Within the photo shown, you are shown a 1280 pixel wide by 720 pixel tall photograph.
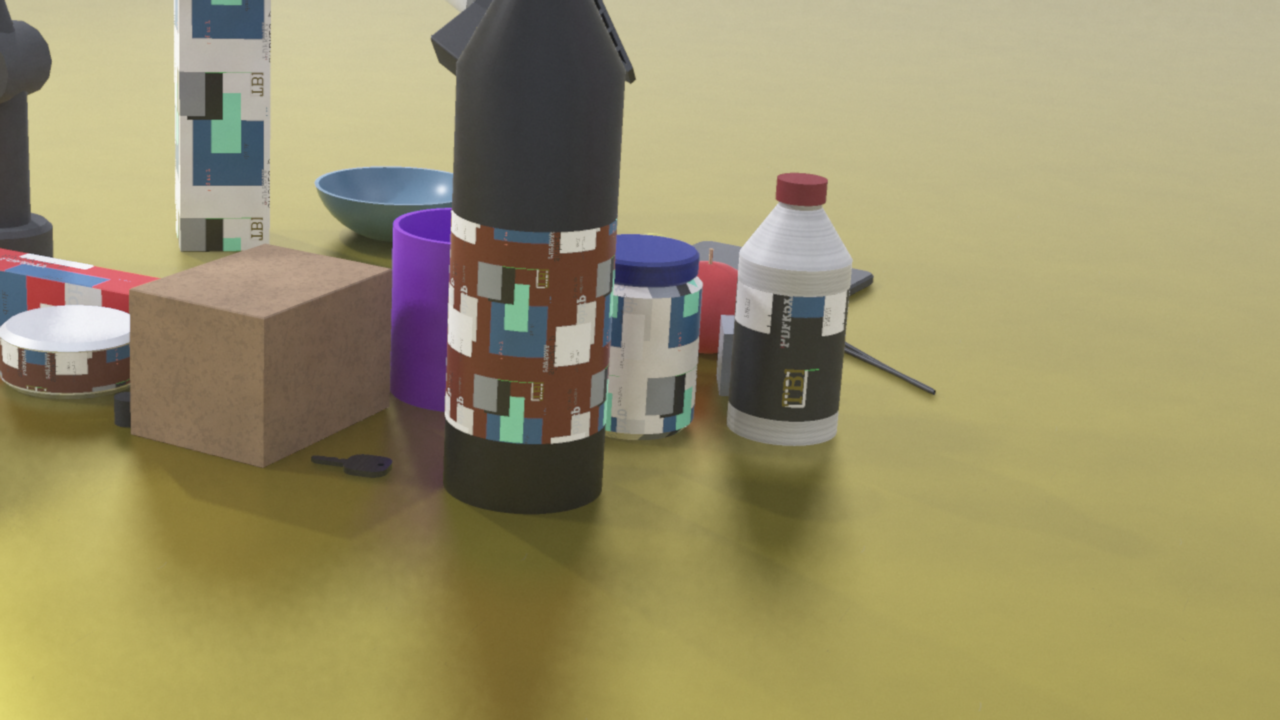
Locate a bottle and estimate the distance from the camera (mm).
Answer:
(790, 321), 1239 mm

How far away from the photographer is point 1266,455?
1295 mm

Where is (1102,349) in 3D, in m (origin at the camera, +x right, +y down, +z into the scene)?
(0.323, -0.007, 1.488)

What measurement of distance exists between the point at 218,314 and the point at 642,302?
9.43 inches

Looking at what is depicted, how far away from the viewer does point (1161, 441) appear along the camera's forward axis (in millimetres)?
1309

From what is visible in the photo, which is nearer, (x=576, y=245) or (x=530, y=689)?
(x=530, y=689)

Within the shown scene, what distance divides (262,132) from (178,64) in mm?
78

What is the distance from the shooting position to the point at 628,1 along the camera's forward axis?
294.6 cm

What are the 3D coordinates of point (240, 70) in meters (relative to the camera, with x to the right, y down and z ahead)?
(-0.292, -0.212, 1.557)

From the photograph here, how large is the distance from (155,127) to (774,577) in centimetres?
110.8

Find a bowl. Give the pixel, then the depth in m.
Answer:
(382, 191), 1.720 m

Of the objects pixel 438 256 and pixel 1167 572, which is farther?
pixel 438 256

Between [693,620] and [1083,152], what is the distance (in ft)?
4.068

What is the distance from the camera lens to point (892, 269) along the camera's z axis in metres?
1.661

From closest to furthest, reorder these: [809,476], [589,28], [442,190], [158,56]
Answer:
[589,28] → [809,476] → [442,190] → [158,56]

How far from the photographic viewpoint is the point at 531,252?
3.580 ft

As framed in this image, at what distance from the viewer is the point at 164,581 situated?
1027 mm

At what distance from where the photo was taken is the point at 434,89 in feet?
7.395

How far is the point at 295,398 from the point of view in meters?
1.191
